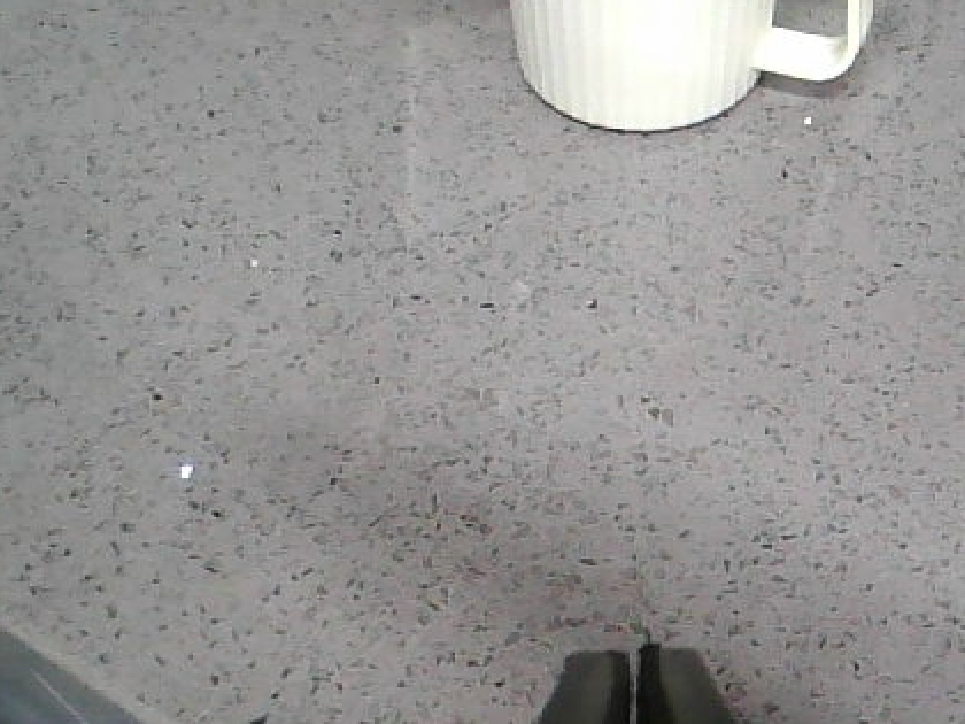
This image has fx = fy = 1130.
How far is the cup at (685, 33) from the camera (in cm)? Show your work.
Physical span ≈ 9.7 cm
Edge pixels: (515, 33), (865, 33)
Apparent span = 865 − 515 = 350 px
Depth = focal length × physical span / apparent span = 1130 × 9.7 / 350 = 31.3 cm
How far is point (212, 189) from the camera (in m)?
0.312
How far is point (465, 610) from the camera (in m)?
0.235
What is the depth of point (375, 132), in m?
0.326
